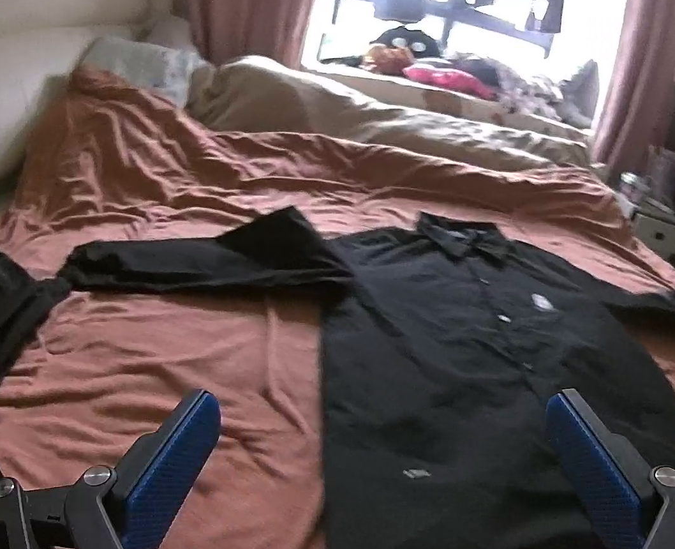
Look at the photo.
- Compare the depth of the rust-brown bedspread at (173, 345) and the spot at (533, 208). Which is farther? Answer in a sentence.
- My answer is the spot at (533, 208).
- closest to cam between the spot at (486, 39) and the large black button-up shirt at (460, 364)? Answer in a sentence.
- The large black button-up shirt at (460, 364) is nearer.
- Between the large black button-up shirt at (460, 364) and the rust-brown bedspread at (173, 345), how far is it, in m? Answer in a sentence.
- It comes to 0.324 m.
